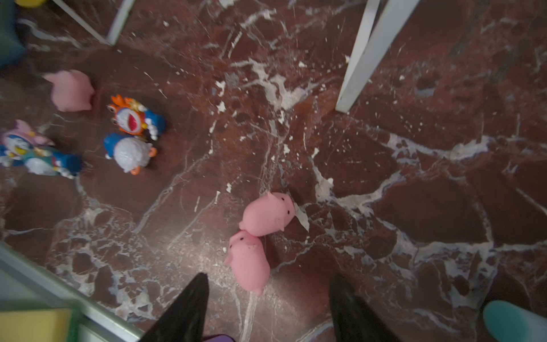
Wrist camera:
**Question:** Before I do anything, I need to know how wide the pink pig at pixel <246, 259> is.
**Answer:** 2.9 centimetres

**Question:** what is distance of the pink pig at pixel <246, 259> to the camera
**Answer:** 15.6 centimetres

